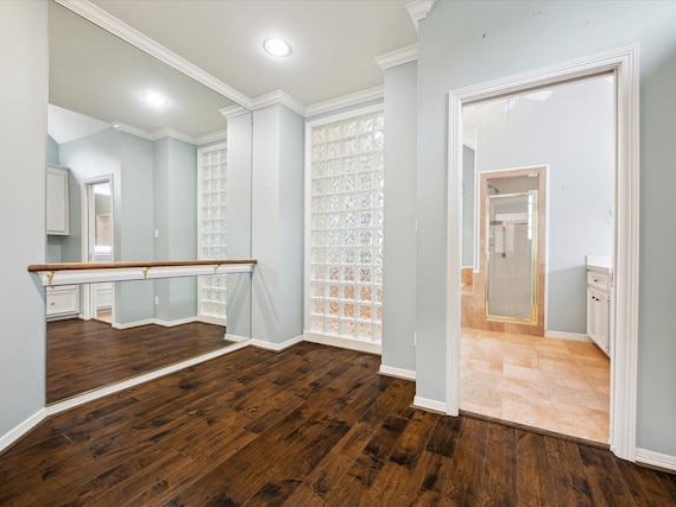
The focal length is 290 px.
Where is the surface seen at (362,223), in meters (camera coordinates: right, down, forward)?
(0.28, -0.32, 3.12)

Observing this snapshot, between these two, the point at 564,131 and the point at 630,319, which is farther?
the point at 564,131

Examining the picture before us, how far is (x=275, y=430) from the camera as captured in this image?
1.78 metres

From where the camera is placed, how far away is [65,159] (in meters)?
2.03

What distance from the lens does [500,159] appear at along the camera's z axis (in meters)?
3.83

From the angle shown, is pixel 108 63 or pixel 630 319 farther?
pixel 108 63

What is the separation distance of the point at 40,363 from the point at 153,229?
3.82ft

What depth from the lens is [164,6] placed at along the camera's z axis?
6.82 feet

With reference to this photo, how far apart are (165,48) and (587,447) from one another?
4.11 meters

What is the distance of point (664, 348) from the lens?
1396 millimetres

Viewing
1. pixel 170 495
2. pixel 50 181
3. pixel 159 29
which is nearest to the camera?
pixel 170 495

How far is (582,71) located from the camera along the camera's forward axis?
1564 millimetres

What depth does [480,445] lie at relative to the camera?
160cm

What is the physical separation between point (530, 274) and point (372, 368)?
2.57 metres

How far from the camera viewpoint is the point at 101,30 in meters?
2.19

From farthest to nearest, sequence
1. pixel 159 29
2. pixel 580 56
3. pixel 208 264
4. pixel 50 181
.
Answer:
pixel 208 264 > pixel 159 29 > pixel 50 181 > pixel 580 56

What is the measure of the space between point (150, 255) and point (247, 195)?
1.22 metres

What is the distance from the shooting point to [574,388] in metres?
2.23

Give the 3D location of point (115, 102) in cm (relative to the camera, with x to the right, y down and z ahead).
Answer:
(-177, -121, 242)

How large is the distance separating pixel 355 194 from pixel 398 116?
90cm

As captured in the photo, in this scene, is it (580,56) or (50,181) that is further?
(50,181)

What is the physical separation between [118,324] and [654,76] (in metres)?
4.01

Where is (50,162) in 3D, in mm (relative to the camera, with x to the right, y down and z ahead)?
(-1796, -574, 1909)
